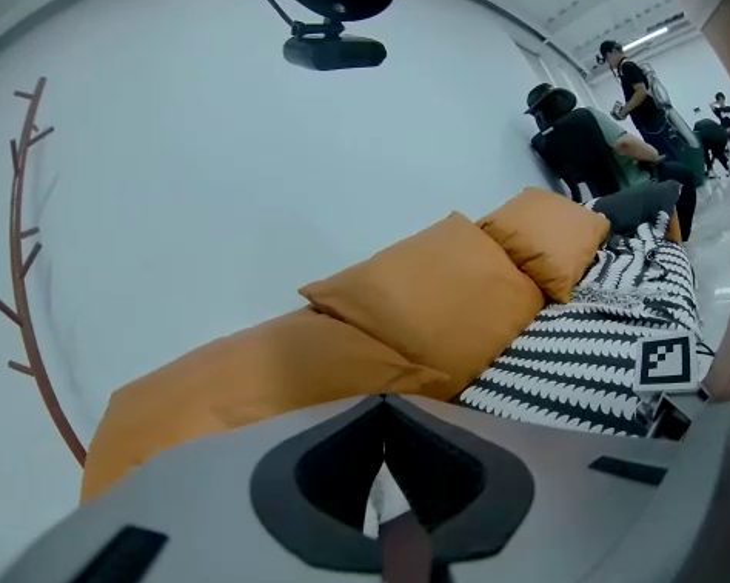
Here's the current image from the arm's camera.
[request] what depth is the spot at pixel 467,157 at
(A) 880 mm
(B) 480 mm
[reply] A
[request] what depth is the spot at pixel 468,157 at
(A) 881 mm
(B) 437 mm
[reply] A
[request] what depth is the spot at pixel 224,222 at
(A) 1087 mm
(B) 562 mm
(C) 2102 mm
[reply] B
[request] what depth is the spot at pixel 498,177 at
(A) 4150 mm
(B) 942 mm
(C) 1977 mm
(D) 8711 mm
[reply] B
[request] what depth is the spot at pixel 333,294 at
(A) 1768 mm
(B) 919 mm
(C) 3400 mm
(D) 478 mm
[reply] D
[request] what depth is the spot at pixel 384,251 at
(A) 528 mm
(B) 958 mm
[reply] A
